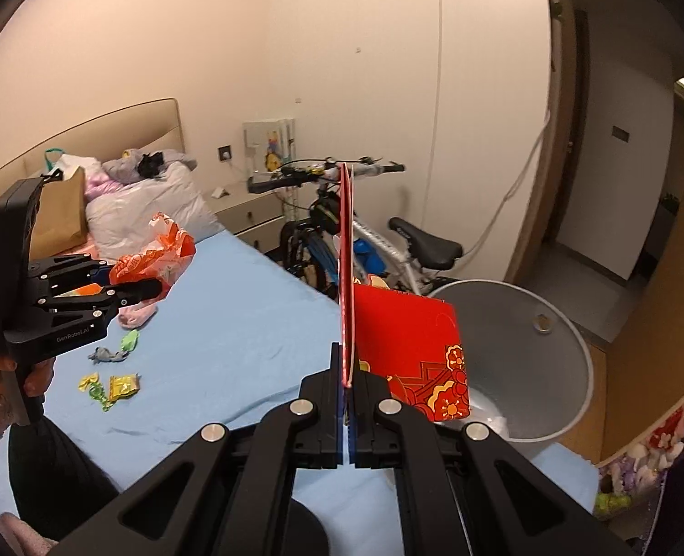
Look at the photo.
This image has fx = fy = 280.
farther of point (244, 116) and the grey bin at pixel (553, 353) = point (244, 116)
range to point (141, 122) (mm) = 955
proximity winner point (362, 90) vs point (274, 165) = point (362, 90)
